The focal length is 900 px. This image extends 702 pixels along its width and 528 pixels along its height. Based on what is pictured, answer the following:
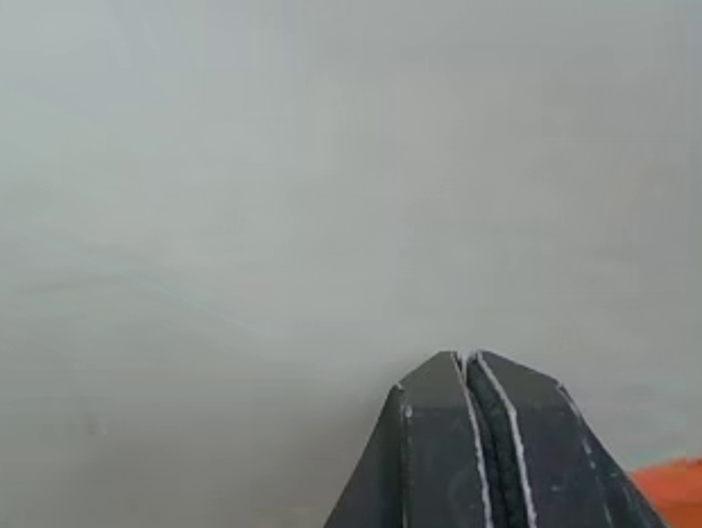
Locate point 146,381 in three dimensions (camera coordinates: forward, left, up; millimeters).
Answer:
(109, 25, -14)

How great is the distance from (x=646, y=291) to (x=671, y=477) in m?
0.028

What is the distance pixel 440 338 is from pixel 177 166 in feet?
0.156

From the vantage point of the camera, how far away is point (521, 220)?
0.411 feet

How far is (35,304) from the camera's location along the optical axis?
116mm

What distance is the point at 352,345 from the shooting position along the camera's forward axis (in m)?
0.112

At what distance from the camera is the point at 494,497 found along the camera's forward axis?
0.066 meters

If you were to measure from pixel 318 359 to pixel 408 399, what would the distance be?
3.2 cm

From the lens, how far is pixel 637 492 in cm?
6.7

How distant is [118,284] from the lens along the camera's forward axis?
118 mm

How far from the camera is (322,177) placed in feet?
0.427

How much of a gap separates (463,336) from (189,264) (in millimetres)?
38

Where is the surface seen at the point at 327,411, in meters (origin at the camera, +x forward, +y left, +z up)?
(0.106, 0.003, -0.018)

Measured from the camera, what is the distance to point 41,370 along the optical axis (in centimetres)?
11.0

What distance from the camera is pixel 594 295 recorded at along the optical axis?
0.117 meters

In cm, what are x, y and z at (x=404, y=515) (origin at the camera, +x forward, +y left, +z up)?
(6.4, -0.4, -1.8)

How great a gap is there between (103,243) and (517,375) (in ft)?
0.210
